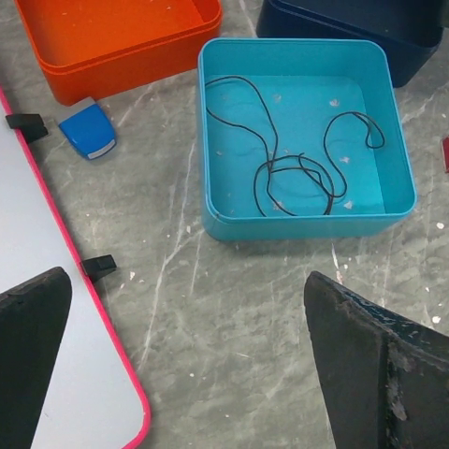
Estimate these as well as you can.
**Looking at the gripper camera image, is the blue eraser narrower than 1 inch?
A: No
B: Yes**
A

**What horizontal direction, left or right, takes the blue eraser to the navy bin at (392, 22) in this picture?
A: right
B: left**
A

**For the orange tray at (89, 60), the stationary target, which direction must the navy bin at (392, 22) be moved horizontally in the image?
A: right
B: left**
B

